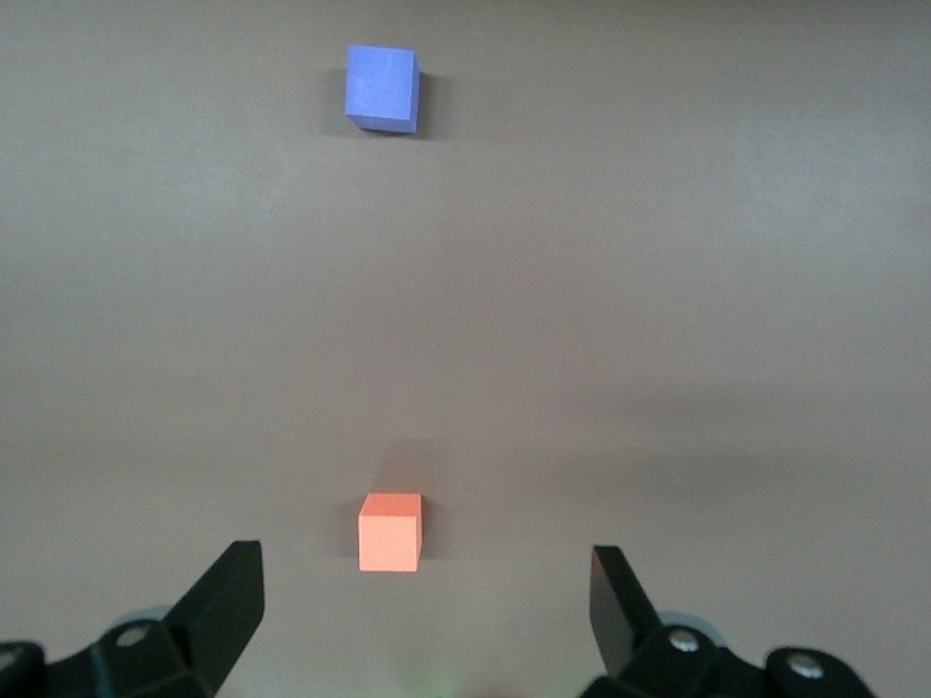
Out of the blue block at (383,76) and the orange block at (389,516), which one is the farther away?
the orange block

Find the real distance, not the image one, between the orange block at (389,516) and the blue block at (383,76).
42.7 centimeters

The orange block at (389,516): how wide?
6.4 centimeters

